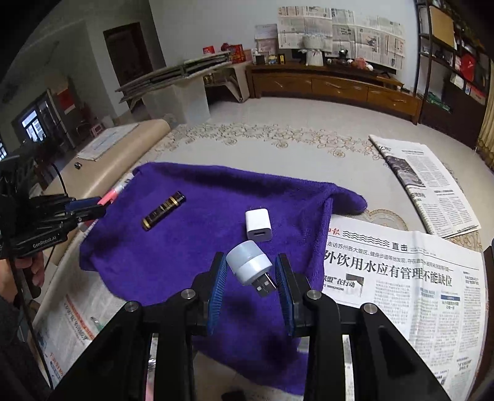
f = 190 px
Input: need width of the white charger plug
Report lengths in inches. Tell me briefly.
Output: The white charger plug is approximately 1.0 inches in width.
Input: The white charger plug near (258, 224) is how far from the small white USB light near (249, 265), in inches? Answer in a sentence.
Output: From the small white USB light to the white charger plug it is 3.9 inches.
Input: What's the real length of the white charger plug, longest dimension, in inches? Answer in a sentence.
Output: The longest visible dimension of the white charger plug is 1.5 inches.
Input: the depth at the white charger plug, in inches? Answer in a sentence.
Output: From where the picture was taken, the white charger plug is about 8.0 inches away.
Input: Which is closer: the small white USB light, the towel? Answer in a sentence.
Output: Comparing the small white USB light with the towel, the nearer to the camera is the small white USB light.
